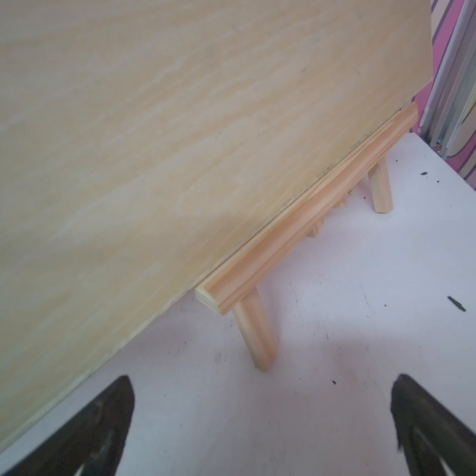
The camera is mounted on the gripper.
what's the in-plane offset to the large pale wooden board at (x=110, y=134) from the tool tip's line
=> Left: 0.051 m; up: 0.077 m
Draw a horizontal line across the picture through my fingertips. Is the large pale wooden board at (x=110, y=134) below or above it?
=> Above
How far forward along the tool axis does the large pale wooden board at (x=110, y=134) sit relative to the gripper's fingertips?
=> 0.029 m
